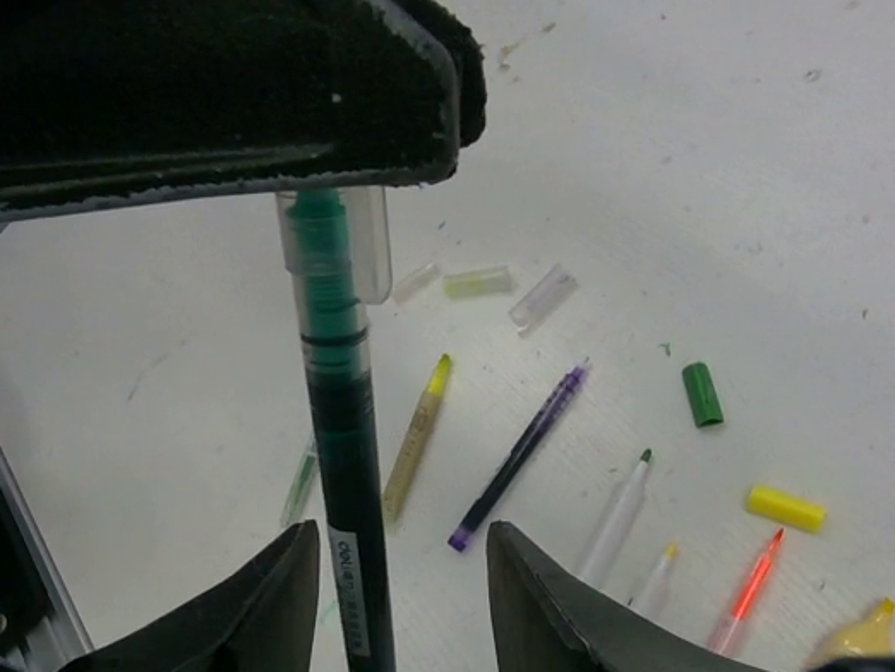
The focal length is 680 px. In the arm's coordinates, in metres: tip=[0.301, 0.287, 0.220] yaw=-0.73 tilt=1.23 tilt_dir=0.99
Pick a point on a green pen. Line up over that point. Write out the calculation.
Green pen: pixel (331, 312)
Spot straight below the gripper: (568, 581)
Error right in the picture ~ 0.016 m (measured in the arm's xy plane; from this camera angle, the point appears left of the landing spot)
Error up in the picture ~ 0.014 m
Picture right, in the arm's axes = (cos(yaw), sin(yaw)) = (cos(-0.73), sin(-0.73)) = (0.745, -0.667)
Picture up, in the arm's axes = (-sin(yaw), cos(yaw)) = (0.667, 0.745)
Move = error right * picture right + error up * picture up = 0.016 * (0.745, -0.667) + 0.014 * (0.667, 0.745) = (0.021, 0.000) m
New position = tip + move = (0.301, 0.287) + (0.021, 0.000) = (0.322, 0.287) m
Length of the move = sqrt(0.021**2 + 0.000**2) = 0.021 m
Lined up already (within 0.02 m)? 0.021 >= 0.02, so no
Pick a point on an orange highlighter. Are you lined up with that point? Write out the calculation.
Orange highlighter: pixel (727, 635)
Spot straight below the gripper: (568, 581)
Error right in the picture ~ 0.069 m
Error up in the picture ~ -0.027 m
Picture right, in the arm's axes = (cos(yaw), sin(yaw)) = (cos(-0.73), sin(-0.73)) = (0.745, -0.667)
Picture up, in the arm's axes = (-sin(yaw), cos(yaw)) = (0.667, 0.745)
Move = error right * picture right + error up * picture up = 0.069 * (0.745, -0.667) + (-0.027) * (0.667, 0.745) = (0.033, -0.066) m
New position = tip + move = (0.301, 0.287) + (0.033, -0.066) = (0.334, 0.221) m
Length of the move = sqrt(0.033**2 + (-0.066)**2) = 0.074 m
Lined up (within 0.02 m)? 0.074 >= 0.02, so no
